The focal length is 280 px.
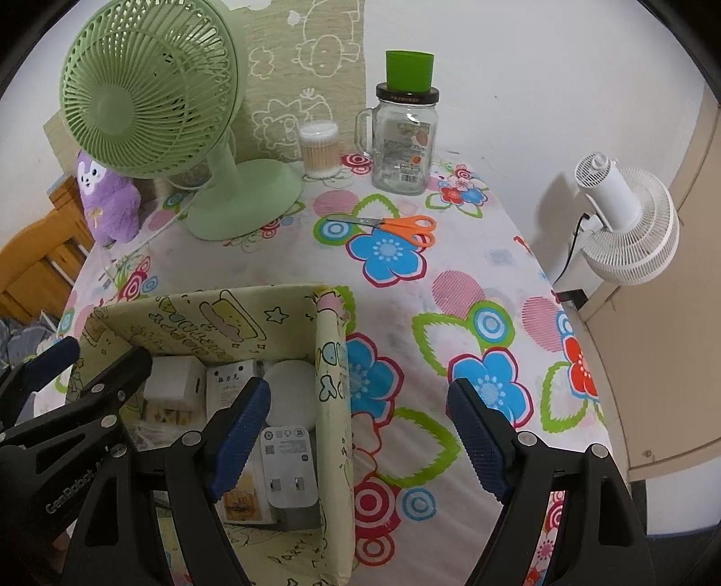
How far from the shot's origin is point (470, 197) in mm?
337

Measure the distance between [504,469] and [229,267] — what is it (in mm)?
301

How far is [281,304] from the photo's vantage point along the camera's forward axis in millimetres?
147

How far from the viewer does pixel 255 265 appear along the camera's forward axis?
0.924 ft

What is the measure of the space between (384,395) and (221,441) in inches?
5.94

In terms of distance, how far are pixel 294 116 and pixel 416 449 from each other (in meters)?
0.452

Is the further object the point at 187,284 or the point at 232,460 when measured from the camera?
the point at 187,284

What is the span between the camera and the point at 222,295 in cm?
14.2

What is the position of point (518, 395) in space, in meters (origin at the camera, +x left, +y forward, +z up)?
(-0.135, 0.198, -0.073)

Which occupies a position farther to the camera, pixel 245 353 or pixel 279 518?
pixel 245 353

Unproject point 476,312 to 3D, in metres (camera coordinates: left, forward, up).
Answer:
(-0.109, 0.242, -0.003)

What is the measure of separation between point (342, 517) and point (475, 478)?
0.431ft

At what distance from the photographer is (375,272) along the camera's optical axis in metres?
0.269

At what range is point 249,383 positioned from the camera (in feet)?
0.348

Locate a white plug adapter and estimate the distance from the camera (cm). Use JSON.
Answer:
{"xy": [289, 469], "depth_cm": 12.4}

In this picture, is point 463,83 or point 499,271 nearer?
point 499,271

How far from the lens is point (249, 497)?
138mm

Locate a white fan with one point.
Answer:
[627, 226]

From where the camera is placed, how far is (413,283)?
0.261 m

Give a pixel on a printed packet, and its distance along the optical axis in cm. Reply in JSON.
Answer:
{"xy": [230, 379], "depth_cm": 18.5}
